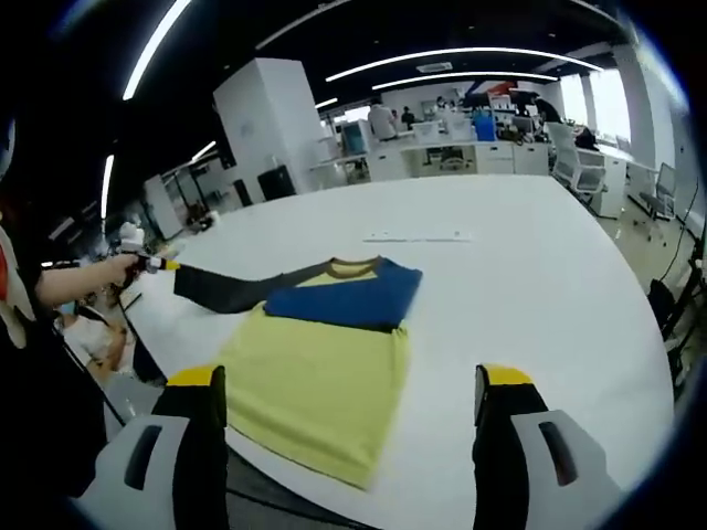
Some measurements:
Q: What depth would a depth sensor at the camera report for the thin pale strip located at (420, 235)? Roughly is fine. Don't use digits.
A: fifty-eight centimetres
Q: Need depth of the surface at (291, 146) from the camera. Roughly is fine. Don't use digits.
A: two hundred sixty-nine centimetres
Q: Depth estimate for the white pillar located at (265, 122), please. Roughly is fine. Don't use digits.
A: two hundred forty-six centimetres
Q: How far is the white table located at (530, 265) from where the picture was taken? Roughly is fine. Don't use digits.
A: thirty-seven centimetres
